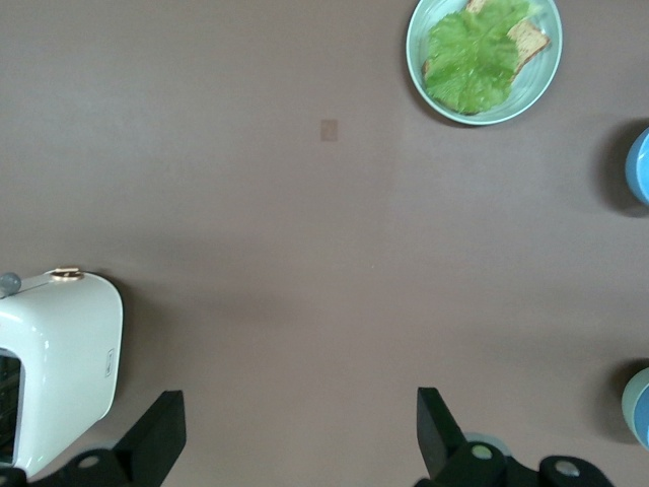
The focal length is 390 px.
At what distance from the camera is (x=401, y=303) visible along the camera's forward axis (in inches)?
22.66

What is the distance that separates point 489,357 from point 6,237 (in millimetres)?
742

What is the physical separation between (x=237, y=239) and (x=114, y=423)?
0.360 m

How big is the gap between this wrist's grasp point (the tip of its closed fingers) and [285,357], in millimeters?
444

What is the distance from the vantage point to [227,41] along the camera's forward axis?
1.752ft

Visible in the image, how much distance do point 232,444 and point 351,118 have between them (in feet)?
1.729

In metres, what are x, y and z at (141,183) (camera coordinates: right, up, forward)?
(-0.269, 0.093, 0.564)

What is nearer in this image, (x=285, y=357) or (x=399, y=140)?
(x=399, y=140)

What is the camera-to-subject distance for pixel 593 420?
590mm

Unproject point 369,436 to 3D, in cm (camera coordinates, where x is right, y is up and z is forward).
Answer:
(6.5, -29.2, 60.5)

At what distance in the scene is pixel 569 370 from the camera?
58.1cm

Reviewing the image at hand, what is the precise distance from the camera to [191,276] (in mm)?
580

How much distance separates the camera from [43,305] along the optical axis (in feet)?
1.476

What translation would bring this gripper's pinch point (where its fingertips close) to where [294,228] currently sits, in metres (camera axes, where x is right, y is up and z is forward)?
(-0.037, 0.090, 0.401)

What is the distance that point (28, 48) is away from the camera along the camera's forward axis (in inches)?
21.41

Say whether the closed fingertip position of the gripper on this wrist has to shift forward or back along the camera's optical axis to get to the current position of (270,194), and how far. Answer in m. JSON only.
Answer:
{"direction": "forward", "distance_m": 0.396}

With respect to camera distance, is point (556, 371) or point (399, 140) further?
point (556, 371)

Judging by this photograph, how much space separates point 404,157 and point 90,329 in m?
0.476

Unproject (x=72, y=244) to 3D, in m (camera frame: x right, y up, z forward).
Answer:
(-0.380, 0.006, 0.580)

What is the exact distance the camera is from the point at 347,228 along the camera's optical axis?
563mm

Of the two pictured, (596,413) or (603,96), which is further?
(596,413)

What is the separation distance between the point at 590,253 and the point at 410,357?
299 mm

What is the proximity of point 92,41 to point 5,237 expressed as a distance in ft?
1.036

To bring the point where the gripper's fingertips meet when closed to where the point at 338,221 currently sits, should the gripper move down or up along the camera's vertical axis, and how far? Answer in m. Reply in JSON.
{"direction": "up", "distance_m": 0.100}

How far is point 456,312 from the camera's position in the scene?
0.575m
